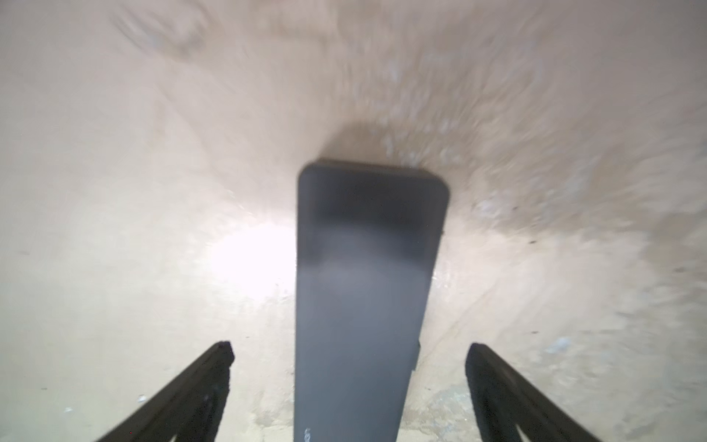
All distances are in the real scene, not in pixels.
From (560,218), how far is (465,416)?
5.83 inches

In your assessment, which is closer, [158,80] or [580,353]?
[158,80]

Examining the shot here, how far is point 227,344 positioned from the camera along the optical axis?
9.4cm

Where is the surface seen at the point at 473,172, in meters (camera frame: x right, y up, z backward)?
(0.065, 0.022, -0.129)

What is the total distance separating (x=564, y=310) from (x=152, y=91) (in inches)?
10.27

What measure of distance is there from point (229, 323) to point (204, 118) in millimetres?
124

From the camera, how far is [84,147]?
14.2cm

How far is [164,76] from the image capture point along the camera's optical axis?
12.7cm

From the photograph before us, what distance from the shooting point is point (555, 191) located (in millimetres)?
129

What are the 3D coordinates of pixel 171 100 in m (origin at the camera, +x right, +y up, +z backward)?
(-0.093, 0.058, -0.130)

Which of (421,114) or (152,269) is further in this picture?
(152,269)

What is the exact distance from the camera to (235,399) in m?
0.195

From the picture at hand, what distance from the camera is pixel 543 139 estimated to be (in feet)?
0.400

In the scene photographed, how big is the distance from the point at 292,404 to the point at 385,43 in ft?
0.762

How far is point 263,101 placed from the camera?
127 mm

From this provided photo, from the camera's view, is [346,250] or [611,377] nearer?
[346,250]

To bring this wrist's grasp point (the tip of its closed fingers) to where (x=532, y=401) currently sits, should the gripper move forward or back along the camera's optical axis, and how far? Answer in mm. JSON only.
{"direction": "back", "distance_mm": 29}

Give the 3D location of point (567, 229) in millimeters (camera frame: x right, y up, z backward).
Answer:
(119, -6, -135)

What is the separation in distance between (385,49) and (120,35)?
132mm

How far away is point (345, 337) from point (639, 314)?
0.576 feet

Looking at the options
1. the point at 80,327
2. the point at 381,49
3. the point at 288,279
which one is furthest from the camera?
the point at 80,327

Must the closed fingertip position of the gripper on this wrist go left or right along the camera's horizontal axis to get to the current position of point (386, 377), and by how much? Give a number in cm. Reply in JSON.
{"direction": "right", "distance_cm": 2.2}

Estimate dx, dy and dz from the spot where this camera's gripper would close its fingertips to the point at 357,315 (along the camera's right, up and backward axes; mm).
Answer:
(4, 0, -44)

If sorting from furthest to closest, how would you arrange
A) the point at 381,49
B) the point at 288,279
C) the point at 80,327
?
the point at 80,327 → the point at 288,279 → the point at 381,49

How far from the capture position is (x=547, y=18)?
10.7cm

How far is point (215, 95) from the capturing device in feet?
0.419

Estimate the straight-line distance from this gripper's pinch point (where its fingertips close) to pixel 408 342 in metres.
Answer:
0.059
